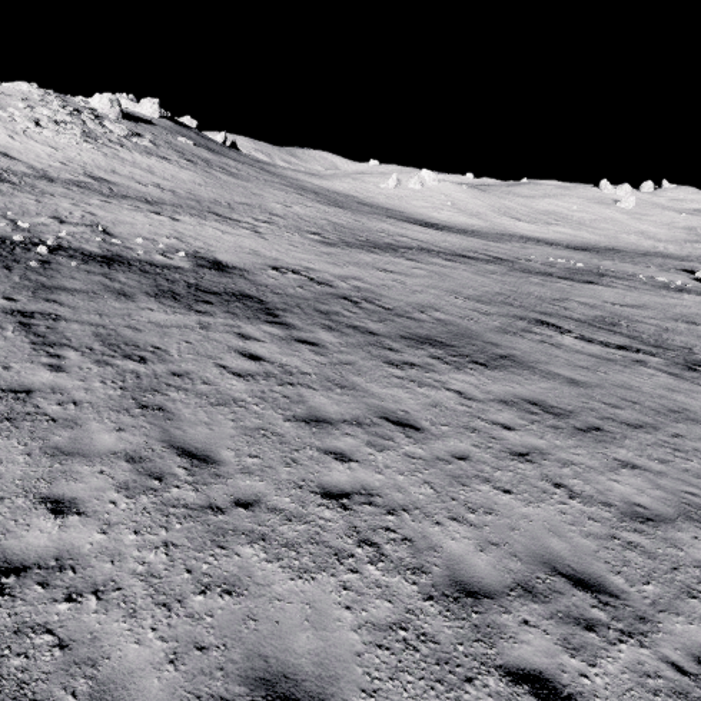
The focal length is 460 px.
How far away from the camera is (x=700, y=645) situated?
17.8ft

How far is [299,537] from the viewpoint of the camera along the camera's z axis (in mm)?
5751

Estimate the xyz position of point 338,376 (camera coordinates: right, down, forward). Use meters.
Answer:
(-0.31, 0.65, 10.67)

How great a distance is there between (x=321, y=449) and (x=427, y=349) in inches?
263

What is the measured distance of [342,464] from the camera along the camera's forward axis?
746cm

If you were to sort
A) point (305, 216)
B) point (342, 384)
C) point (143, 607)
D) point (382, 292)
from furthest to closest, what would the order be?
point (305, 216)
point (382, 292)
point (342, 384)
point (143, 607)

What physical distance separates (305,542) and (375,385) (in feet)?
17.4

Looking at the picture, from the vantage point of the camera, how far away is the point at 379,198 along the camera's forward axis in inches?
2893

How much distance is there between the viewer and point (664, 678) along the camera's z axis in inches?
193

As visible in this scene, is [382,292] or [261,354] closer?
[261,354]

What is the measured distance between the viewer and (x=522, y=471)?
27.3ft

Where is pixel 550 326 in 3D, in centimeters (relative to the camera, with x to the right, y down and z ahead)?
(777, -85, 1865)

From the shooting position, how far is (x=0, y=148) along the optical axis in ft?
105

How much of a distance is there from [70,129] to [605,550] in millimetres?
50891

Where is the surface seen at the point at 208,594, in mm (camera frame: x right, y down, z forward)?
(-1557, 2667, 4699)

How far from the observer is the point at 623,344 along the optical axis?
18159 mm

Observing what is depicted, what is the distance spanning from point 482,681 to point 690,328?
79.2 ft

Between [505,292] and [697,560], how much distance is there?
17766 mm

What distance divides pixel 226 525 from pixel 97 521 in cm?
157

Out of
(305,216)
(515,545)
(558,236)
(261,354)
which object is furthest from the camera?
(558,236)

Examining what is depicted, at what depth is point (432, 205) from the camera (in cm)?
7463

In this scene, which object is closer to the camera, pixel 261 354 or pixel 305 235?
pixel 261 354

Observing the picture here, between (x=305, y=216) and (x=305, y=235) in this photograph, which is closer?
(x=305, y=235)
